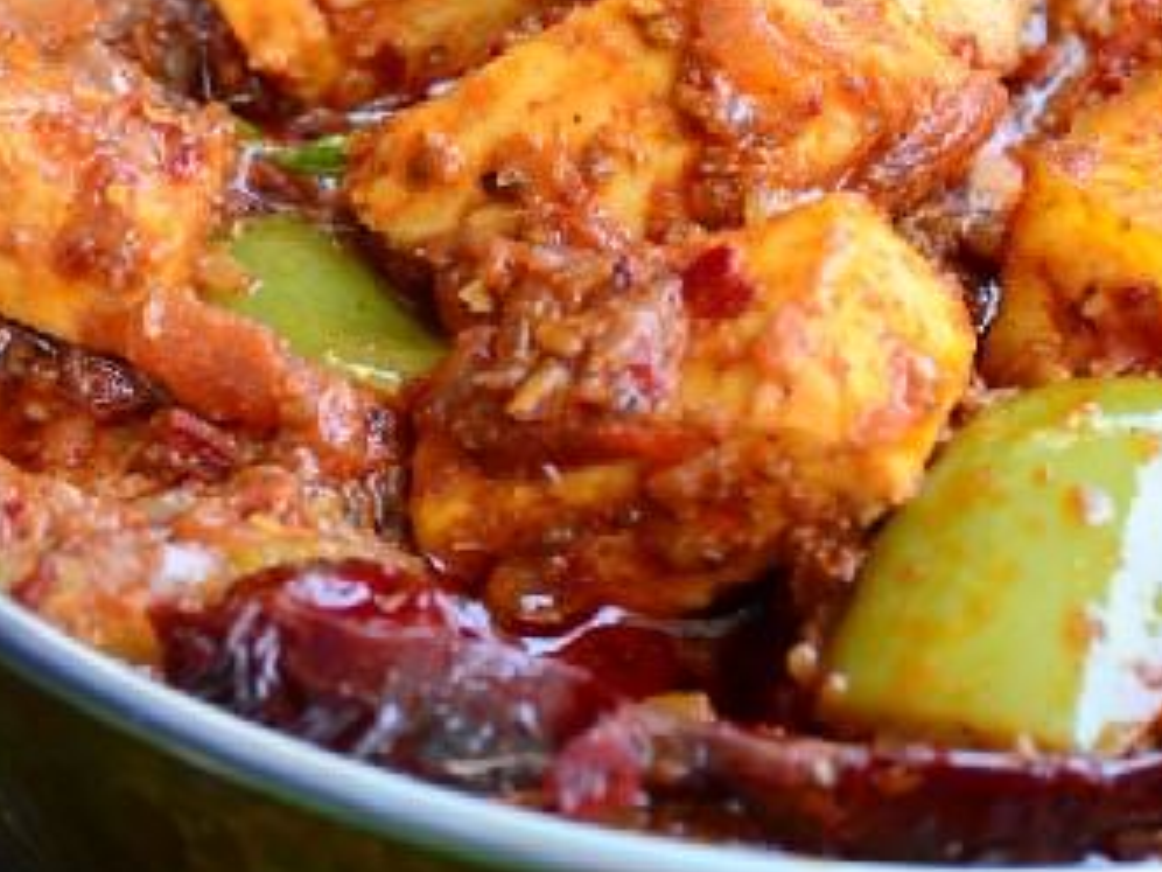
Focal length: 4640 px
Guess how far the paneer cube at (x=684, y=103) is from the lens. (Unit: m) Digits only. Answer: 0.265
